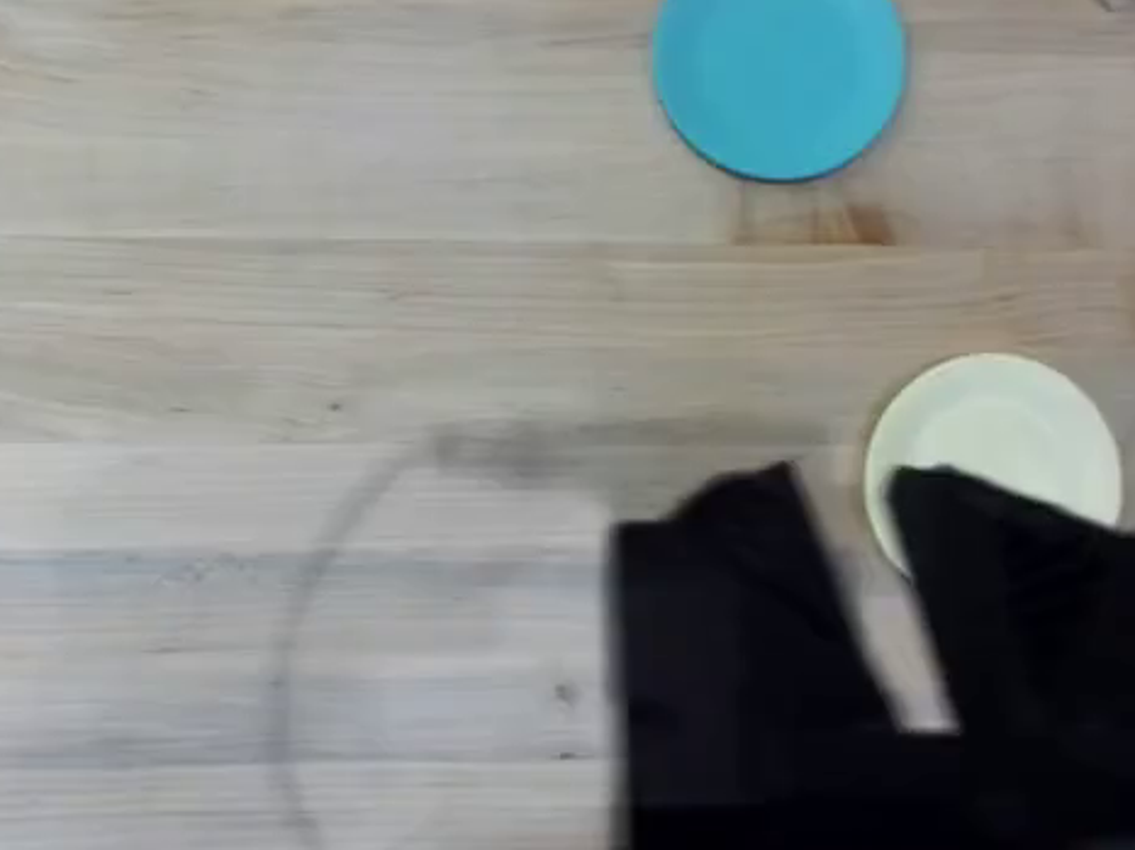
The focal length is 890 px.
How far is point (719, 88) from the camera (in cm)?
40.2
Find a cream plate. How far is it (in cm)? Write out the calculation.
Location: (994, 437)
Edges: (863, 487), (1105, 421)
Span in the image = √((1105 − 863)² + (487 − 421)²) = 251 px
True span ≈ 11.5 cm
Depth = focal length × true span / span in the image = 890 × 11.5 / 251 = 40.8 cm
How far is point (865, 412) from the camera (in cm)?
40.0
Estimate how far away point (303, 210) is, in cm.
39.7
